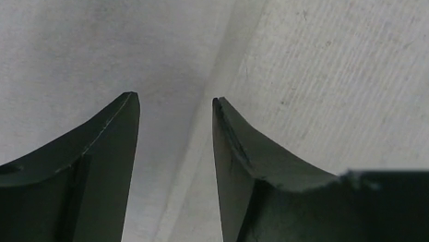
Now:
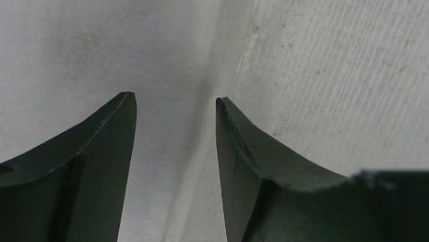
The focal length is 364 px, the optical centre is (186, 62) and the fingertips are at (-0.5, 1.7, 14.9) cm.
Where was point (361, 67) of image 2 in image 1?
[368, 41]
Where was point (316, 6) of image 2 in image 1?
out of view
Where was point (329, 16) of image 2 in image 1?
out of view
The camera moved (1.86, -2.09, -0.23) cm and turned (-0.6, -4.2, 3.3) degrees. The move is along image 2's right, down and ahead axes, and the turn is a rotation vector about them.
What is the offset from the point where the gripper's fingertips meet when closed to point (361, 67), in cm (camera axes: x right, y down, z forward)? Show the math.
In image 1: (368, 41)
Lens distortion: small
Corrected for the turn = (368, 41) rotated by (0.6, 4.2, -3.3) degrees = (401, 25)
Disparity in y = 25 − 67 = -42 px
Pixels from centre = 25 − 62 = -37 px
Depth = (focal length × move down − pixels from centre × move ahead) ÷ disparity = (364 × (-2.09) − (-37) × (-0.23)) ÷ (-42) = (-760.76 − 8.51) ÷ (-42) = -769.27 ÷ (-42) = 18.3 cm
Right of the camera = (x − centre x) × depth ÷ focal length = (361 − 186) × 18.3 ÷ 364 = 8.8 cm
Down from the camera = (y − centre y) × depth ÷ focal length = (67 − 62) × 18.3 ÷ 364 = 0.3 cm
Offset = (right, down, depth) − fingertips = (8.8, 0.3, 18.3) − (-0.5, 1.7, 14.9) = (9.3, -1.4, 3.4) cm
If I closed now, would that point be between the fingertips? no
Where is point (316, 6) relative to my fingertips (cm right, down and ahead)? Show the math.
In image 1: out of view, so can't triangulate
Depth by eye ≈ 16.5 cm
Right of the camera = (x − centre x) × depth ÷ focal length = (316 − 186) × 16.5 ÷ 364 = 5.9 cm
Down from the camera = (y − centre y) × depth ÷ focal length = (6 − 62) × 16.5 ÷ 364 = -2.5 cm
Offset = (right, down, depth) − fingertips = (5.9, -2.5, 16.5) − (-0.5, 1.7, 14.9) = (6.4, -4.2, 1.6) cm
If I closed now, would that point be between the fingertips? no
